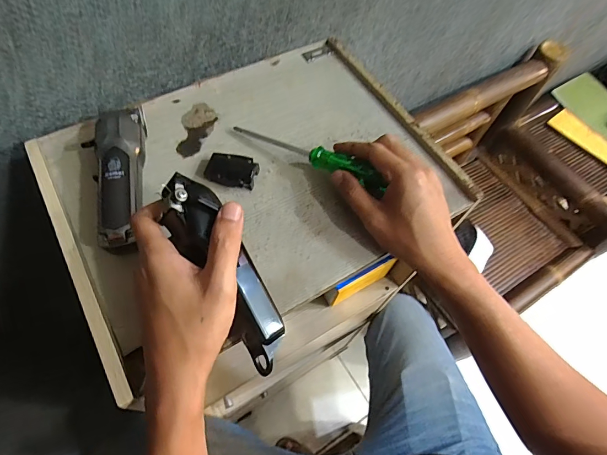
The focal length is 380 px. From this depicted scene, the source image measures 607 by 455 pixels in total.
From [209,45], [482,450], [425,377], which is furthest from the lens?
[425,377]

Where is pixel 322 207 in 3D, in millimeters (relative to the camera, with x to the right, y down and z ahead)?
(19, -21, 398)

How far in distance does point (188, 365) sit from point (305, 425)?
957 mm

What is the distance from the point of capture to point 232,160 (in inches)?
15.89

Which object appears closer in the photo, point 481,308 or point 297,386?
point 481,308

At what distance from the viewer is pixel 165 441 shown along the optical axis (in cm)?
26.4

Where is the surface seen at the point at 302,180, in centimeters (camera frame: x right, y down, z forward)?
(-0.1, -5.1, 41.2)

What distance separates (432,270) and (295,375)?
36.48 inches

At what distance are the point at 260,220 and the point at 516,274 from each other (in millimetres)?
889

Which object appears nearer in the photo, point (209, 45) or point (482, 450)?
point (209, 45)

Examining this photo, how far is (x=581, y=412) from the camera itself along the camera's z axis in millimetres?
339

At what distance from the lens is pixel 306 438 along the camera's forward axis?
1.07 m

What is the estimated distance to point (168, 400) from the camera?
26.5 cm

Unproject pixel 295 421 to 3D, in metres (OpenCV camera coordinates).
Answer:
(-0.024, 0.566, 1.094)

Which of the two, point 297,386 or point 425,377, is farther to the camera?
point 297,386

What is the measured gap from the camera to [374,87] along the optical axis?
47.4 centimetres

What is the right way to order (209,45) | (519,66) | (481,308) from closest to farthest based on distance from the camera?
(481,308) < (209,45) < (519,66)

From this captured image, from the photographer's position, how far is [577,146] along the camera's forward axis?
124.0 cm

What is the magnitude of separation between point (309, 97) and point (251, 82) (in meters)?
0.07

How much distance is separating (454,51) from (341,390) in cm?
96.9

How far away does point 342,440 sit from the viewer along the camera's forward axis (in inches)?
41.74

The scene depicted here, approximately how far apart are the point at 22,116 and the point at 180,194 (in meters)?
0.27

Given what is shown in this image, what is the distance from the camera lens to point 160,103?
1.461 feet
